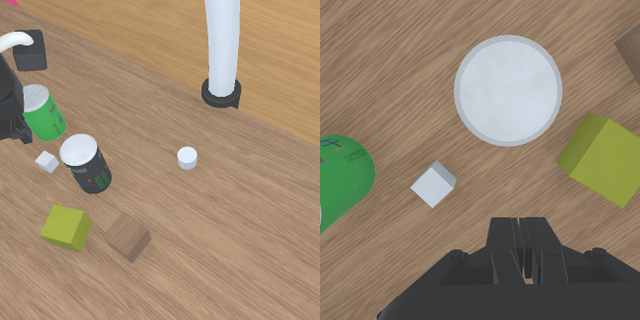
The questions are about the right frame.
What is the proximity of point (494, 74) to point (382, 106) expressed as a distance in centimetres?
16.6

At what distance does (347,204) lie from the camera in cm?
26.0

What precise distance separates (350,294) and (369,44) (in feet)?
0.91

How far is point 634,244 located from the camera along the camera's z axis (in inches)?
12.93

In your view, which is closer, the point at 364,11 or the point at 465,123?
the point at 465,123

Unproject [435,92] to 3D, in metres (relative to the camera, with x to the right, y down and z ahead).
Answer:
(-0.044, -0.066, 0.297)

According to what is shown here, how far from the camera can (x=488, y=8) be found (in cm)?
27.7

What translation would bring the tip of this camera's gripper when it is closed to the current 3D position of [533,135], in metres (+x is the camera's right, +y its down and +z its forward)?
(0.016, -0.046, 0.051)

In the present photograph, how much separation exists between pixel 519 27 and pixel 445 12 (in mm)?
70

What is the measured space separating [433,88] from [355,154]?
0.317 ft

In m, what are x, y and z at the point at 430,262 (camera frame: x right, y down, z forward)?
(-0.056, 0.116, 0.342)

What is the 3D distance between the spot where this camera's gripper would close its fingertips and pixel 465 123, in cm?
8.0

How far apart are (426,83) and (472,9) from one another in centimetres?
8.1

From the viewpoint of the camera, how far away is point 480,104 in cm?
17.8

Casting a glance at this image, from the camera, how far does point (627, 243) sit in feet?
1.08

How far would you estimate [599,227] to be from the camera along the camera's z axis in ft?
1.07

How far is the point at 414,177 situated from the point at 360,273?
0.13 meters

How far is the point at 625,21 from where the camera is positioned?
0.901 feet

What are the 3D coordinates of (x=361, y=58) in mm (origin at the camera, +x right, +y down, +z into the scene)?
(-113, -97, 293)

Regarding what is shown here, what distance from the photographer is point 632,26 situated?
0.28 m

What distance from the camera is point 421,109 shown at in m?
0.30
